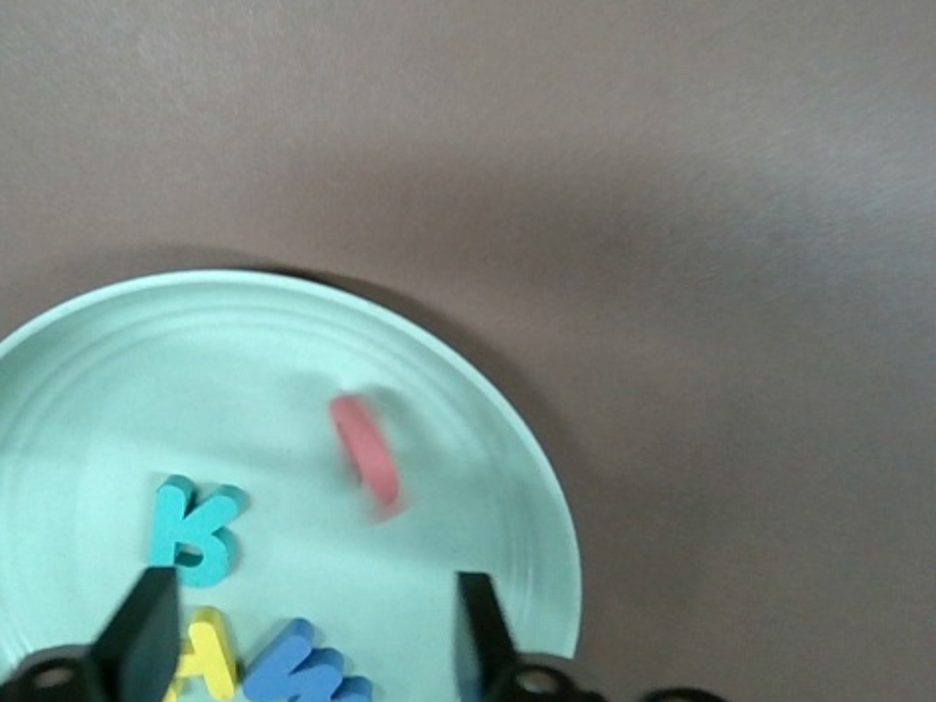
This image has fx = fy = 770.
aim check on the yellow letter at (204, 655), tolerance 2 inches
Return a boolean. false
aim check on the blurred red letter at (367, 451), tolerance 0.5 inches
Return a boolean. false
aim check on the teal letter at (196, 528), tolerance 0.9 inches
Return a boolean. false
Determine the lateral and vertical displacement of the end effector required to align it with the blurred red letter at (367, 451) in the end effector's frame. 0.4 inches right; 0.9 inches up
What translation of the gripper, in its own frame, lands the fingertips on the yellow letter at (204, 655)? 1.6 inches left; 1.9 inches down; 3.2 inches forward
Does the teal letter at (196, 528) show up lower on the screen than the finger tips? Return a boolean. false
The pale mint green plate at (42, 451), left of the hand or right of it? left
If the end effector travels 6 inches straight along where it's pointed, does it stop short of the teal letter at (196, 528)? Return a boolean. false
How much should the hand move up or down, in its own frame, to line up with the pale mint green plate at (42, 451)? 0.9 inches up
